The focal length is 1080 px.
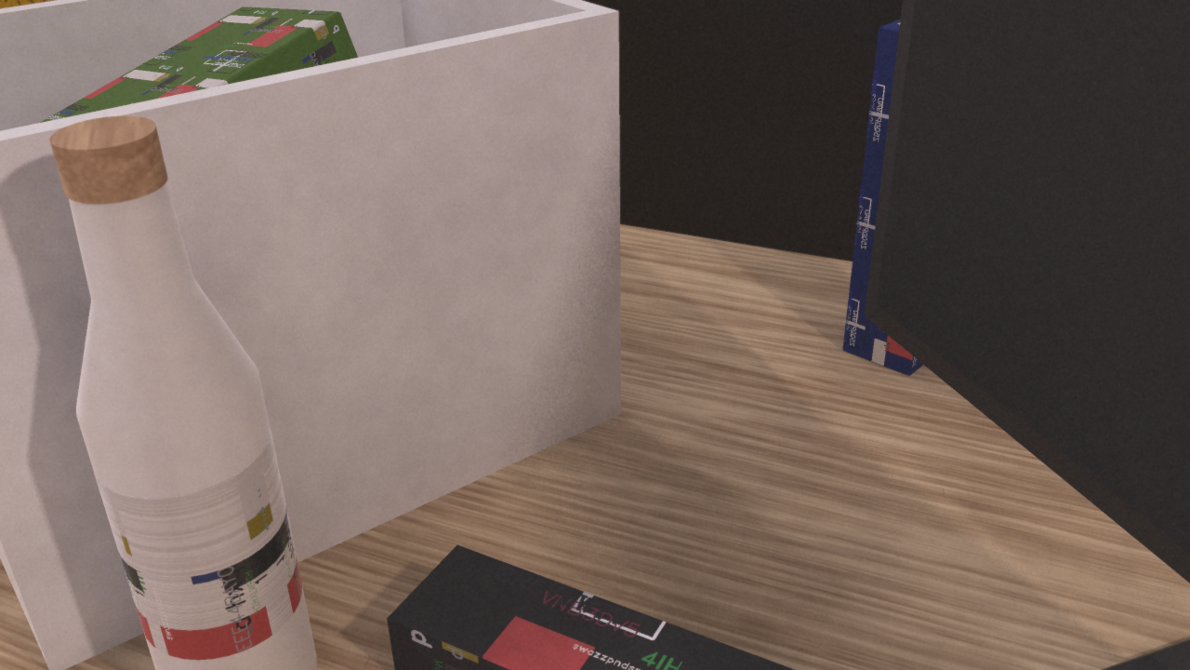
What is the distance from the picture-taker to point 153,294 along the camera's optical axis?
1.119 ft

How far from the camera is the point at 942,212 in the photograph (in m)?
0.461

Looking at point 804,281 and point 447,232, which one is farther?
point 804,281

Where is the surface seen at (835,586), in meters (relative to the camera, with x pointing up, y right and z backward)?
(-0.112, 0.107, -0.481)

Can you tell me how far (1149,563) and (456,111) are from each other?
369mm

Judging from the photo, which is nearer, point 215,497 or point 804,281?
point 215,497

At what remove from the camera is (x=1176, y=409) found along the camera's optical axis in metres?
0.362

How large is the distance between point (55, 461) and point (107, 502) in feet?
0.177

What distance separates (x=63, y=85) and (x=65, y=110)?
0.287 feet

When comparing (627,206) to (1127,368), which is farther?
(627,206)

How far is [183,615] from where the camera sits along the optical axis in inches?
15.22

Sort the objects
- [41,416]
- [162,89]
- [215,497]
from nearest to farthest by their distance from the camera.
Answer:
1. [215,497]
2. [41,416]
3. [162,89]

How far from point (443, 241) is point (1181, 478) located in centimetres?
30.2

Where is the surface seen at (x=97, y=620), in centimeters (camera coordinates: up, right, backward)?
(-11.8, -20.6, -44.8)

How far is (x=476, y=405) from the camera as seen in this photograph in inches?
20.93

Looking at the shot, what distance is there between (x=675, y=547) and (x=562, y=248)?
0.498 ft

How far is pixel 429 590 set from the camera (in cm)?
43.6

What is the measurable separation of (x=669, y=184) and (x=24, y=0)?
59.7 centimetres

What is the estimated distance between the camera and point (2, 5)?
2.785 feet

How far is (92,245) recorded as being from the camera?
1.087ft

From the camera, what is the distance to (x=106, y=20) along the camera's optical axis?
21.14 inches

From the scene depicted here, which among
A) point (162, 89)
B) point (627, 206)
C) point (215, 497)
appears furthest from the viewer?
point (627, 206)

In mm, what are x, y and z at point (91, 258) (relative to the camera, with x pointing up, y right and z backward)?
(24, -155, -334)
